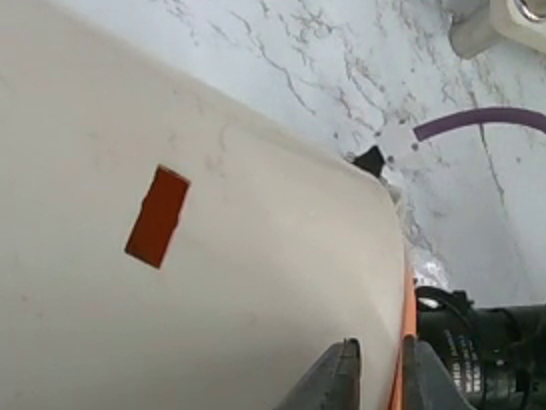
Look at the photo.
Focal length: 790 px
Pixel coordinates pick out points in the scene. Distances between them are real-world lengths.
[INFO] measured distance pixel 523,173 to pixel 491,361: 0.198m
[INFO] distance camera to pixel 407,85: 0.471m
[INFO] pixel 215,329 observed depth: 0.149m
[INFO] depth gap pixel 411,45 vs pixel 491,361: 0.144m
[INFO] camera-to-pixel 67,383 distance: 0.135m
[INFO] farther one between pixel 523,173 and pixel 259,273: Pixel 523,173
